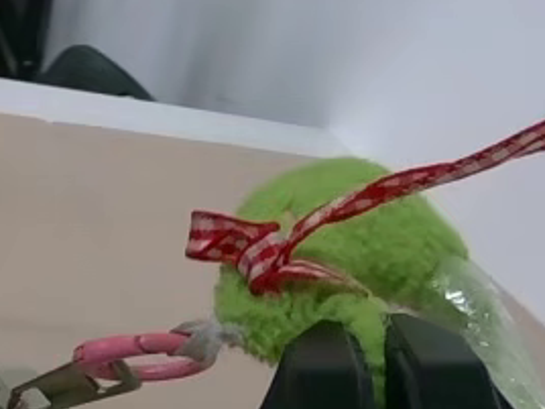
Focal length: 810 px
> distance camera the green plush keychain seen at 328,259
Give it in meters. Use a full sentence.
The range from the camera to the green plush keychain seen at 328,259 is 0.107 meters.
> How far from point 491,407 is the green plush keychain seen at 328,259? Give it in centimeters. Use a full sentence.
Measured in 3D, the distance from the green plush keychain seen at 328,259 to point 491,407 is 3.9 centimeters.
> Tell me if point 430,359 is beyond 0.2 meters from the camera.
no
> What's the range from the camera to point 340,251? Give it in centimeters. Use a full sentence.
The estimated depth of point 340,251 from the camera is 10.8 centimeters.
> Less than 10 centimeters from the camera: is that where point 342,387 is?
yes
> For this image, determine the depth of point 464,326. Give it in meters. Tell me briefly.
Point 464,326 sits 0.103 meters from the camera.
